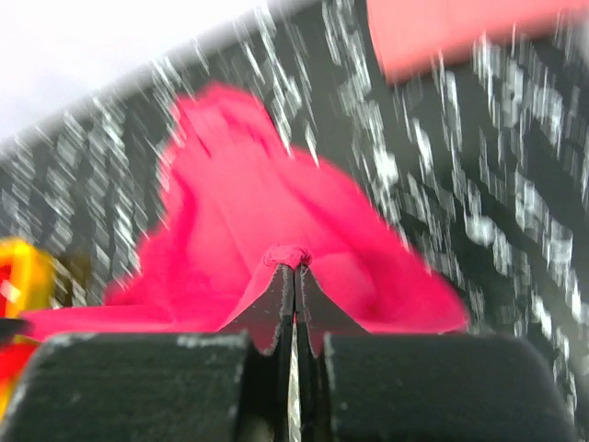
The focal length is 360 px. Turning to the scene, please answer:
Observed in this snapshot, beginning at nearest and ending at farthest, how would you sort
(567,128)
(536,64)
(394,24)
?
1. (567,128)
2. (536,64)
3. (394,24)

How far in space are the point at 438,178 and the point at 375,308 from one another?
184mm

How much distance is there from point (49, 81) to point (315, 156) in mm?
535

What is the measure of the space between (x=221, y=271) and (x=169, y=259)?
3.97 inches

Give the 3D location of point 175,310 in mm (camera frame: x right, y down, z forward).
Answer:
(-173, 121, 505)

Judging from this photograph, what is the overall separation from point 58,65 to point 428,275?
71.0cm

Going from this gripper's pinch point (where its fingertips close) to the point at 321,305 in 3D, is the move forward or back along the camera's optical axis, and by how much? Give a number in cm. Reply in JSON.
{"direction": "back", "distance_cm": 5.1}

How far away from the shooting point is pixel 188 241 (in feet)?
1.837

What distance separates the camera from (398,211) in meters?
0.461

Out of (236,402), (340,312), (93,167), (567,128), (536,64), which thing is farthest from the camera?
(93,167)

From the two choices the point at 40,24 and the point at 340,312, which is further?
the point at 40,24

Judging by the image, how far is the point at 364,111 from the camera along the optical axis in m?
0.518

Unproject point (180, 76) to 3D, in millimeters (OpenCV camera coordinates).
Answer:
(-225, -284, 687)

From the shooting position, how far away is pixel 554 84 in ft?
1.416

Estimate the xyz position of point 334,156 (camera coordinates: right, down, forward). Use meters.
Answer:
(0.052, -0.099, 0.517)

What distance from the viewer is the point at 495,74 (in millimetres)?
461

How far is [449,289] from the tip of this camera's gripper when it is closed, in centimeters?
32.4

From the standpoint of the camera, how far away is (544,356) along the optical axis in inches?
14.40

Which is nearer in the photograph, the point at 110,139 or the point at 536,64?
the point at 536,64

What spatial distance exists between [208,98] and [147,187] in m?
0.191

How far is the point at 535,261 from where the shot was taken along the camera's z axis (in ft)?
1.282

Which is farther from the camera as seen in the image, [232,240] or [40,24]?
[40,24]

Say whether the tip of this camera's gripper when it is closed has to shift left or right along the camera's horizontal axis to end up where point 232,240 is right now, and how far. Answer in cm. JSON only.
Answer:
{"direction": "left", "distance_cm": 9.4}

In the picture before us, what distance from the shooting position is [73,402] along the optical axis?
0.030 metres

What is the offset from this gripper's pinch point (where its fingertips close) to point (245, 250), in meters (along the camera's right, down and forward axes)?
(-0.072, 0.016, 0.357)

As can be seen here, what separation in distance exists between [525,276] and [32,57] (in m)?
0.814

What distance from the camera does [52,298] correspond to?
2.132ft
